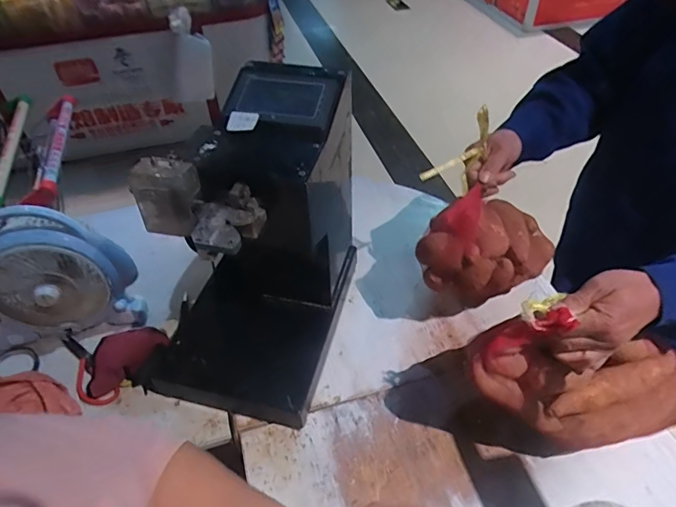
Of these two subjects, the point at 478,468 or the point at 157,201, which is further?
the point at 478,468

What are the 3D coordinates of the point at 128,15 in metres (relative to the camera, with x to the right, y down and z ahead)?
(-0.973, -1.106, 2.195)

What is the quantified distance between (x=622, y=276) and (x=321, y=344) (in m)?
0.423

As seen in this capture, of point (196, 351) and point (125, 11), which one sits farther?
point (125, 11)

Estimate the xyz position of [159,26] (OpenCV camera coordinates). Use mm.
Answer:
(-843, -1072, 2232)

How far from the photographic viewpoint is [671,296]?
52.4cm

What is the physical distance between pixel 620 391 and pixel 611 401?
1.7 cm

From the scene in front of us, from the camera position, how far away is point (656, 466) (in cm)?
65.9

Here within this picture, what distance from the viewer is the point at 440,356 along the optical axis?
2.654ft

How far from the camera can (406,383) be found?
782mm

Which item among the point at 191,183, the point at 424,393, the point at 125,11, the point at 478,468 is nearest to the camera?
the point at 191,183

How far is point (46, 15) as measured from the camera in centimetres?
218.1

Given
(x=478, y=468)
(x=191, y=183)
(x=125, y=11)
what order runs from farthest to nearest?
(x=125, y=11) → (x=478, y=468) → (x=191, y=183)

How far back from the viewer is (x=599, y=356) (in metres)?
0.530

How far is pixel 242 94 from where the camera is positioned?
62.8 centimetres

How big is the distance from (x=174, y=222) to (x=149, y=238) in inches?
18.85

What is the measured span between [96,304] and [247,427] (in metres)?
0.348

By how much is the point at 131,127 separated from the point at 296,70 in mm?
2151

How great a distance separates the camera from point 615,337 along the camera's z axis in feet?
1.622

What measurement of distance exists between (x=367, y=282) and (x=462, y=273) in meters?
0.284

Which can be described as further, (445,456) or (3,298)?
(3,298)

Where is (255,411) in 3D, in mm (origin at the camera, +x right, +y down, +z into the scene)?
(-125, 240, 717)

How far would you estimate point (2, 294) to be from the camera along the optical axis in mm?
793
